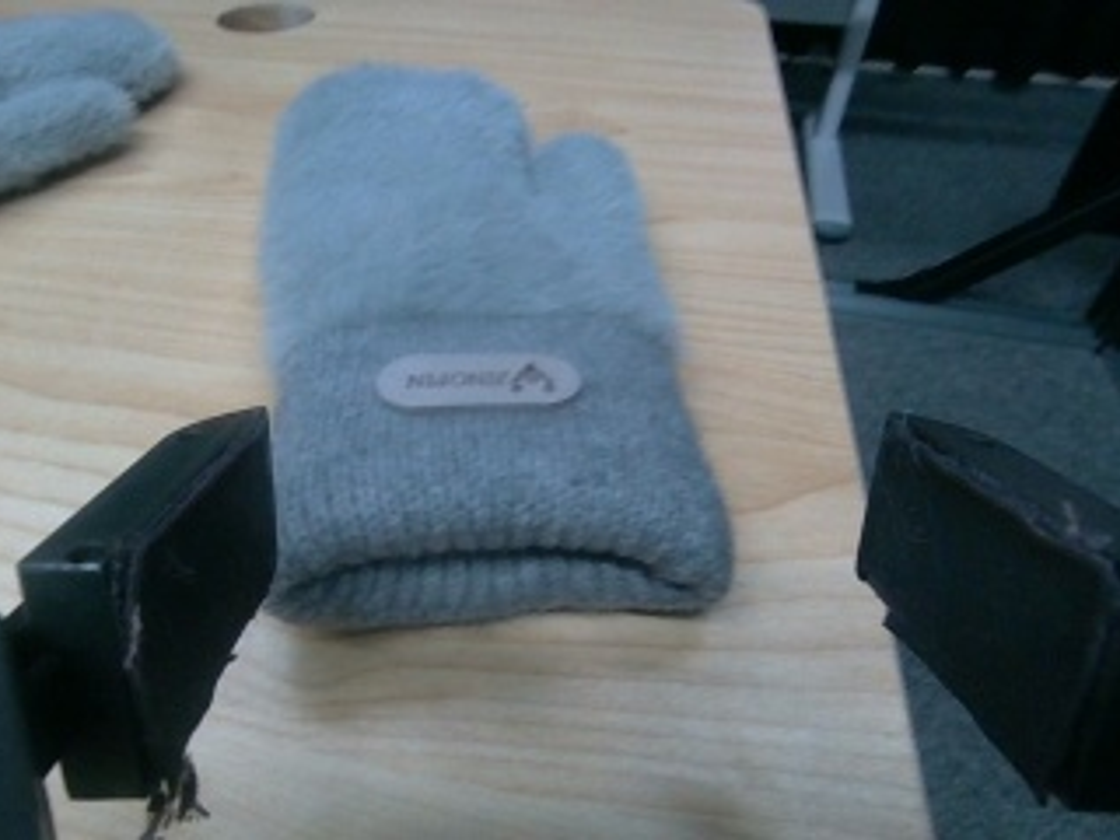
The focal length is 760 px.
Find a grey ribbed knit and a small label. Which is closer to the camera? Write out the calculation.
Grey ribbed knit: pixel (453, 243), depth ≈ 17.3 cm
Small label: pixel (428, 379), depth ≈ 13.9 cm
Comparison: 13.9 < 17.3
Answer: small label
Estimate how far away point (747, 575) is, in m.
0.148
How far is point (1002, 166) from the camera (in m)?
1.586
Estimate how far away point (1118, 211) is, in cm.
102.4
